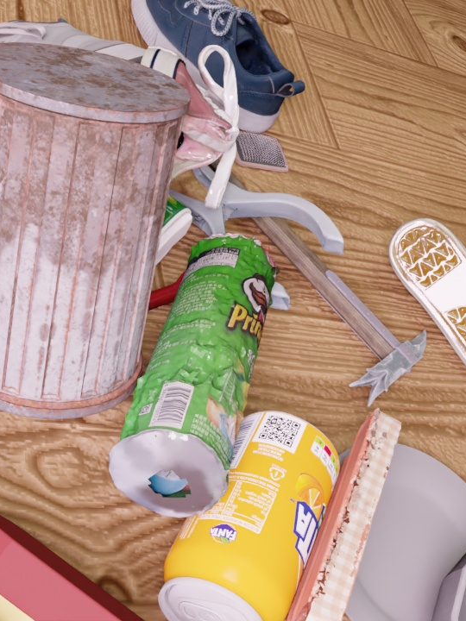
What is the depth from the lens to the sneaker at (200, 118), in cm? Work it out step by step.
Edges: (169, 49), (216, 209)
True span across the line of sight ≈ 13.5 cm
Span in the image = √((216 - 169)² + (209 - 49)²) = 167 px
Focal length ≈ 790 px
Depth = focal length · true span / span in the image = 790 · 13.5 / 167 = 63.9 cm
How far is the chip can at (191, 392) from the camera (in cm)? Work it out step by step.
Edges: (258, 241), (151, 511)
True span across the line of sight ≈ 19.7 cm
Span in the image = √((258 - 151)² + (511 - 241)²) = 290 px
Depth = focal length · true span / span in the image = 790 · 19.7 / 290 = 53.7 cm
